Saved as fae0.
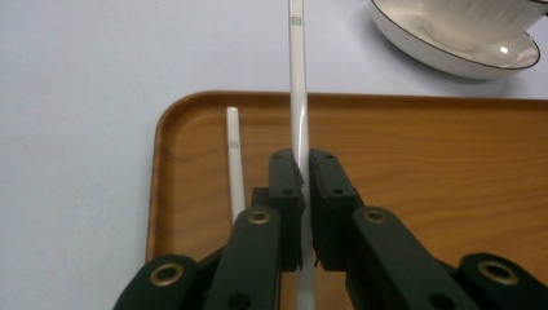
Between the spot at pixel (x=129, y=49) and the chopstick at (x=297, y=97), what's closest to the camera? The chopstick at (x=297, y=97)
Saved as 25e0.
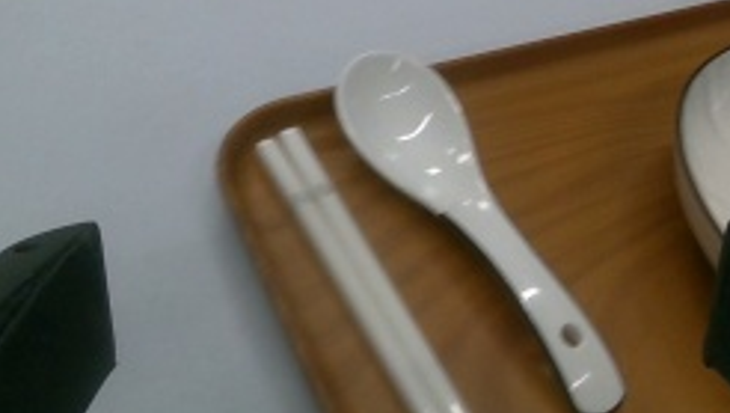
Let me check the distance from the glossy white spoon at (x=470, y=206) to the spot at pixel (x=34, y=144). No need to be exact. 6 in
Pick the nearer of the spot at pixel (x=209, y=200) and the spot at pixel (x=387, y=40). The spot at pixel (x=209, y=200)
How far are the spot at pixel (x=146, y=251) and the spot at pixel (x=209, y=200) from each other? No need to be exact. 1 in
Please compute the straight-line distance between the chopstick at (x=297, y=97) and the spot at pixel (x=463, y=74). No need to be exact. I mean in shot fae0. 9 in
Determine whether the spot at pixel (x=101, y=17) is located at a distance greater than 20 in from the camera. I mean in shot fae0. No
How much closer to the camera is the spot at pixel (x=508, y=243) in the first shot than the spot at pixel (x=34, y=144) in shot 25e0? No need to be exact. 2 in
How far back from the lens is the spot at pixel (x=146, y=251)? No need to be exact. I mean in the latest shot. 8 in
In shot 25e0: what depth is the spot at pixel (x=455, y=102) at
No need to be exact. 9 in
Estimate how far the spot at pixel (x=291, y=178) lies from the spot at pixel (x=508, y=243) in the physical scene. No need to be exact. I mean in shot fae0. 6 in
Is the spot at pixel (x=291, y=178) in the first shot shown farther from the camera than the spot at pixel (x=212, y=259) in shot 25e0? No
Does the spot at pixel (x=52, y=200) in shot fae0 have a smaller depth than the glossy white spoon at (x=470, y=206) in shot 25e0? Yes
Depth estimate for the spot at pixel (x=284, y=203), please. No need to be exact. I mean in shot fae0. 3 in
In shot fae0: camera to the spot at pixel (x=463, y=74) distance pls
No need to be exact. 10 in
